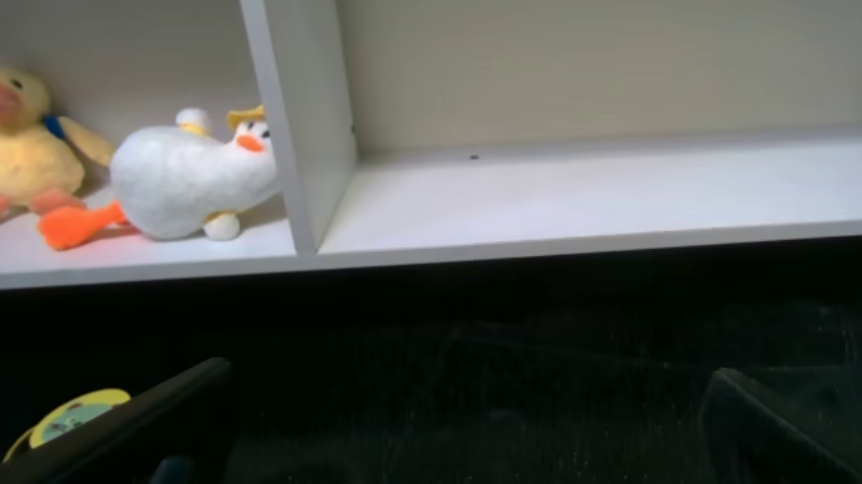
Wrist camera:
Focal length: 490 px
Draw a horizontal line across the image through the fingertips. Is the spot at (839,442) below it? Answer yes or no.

yes

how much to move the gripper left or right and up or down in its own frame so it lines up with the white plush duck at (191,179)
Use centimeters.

left by 18.6 centimeters, then down by 5.1 centimeters

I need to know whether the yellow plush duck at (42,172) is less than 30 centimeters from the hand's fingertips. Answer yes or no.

no

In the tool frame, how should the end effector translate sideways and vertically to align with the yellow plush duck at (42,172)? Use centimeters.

left by 34.3 centimeters, then down by 7.2 centimeters

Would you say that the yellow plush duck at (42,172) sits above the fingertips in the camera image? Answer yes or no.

yes

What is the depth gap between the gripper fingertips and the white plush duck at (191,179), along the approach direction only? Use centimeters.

21.4 centimeters

